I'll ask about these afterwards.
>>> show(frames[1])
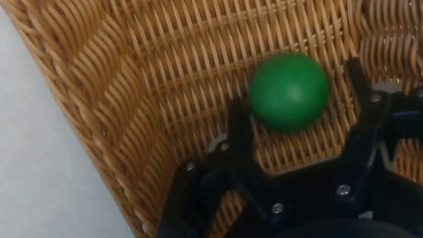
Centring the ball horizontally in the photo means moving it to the left.
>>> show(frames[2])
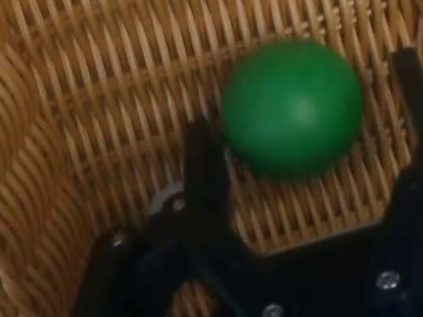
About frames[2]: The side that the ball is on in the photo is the right.
